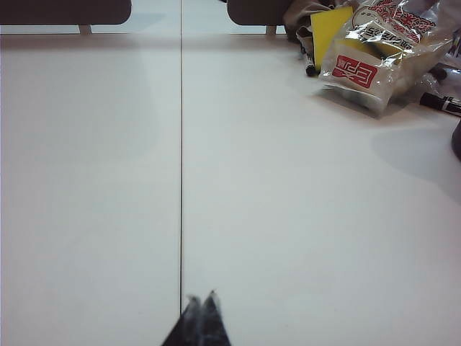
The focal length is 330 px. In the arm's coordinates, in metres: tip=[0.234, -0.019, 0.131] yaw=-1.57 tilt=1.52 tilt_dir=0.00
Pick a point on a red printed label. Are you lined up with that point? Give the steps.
Red printed label: at (354, 71)
Going straight down, the gripper lands: below the image
Error right in the image ≈ 0.164 m
Error up in the image ≈ 0.386 m
Image right, in the arm's axes = (cos(yaw), sin(yaw)) = (cos(-1.57), sin(-1.57)) = (0.001, -1.000)
Image up, in the arm's axes = (-sin(yaw), cos(yaw)) = (1.000, 0.001)
Move = error right × image right + error up × image up = 0.164 × (0.001, -1.000) + 0.386 × (1.000, 0.001) = (0.386, -0.164) m
New position = tip + move = (0.234, -0.019) + (0.386, -0.164) = (0.620, -0.183) m
Length of the move = √(0.386² + (-0.164)²) = 0.419 m
Lined up (within 0.02 m)? 0.419 ≥ 0.02, so no
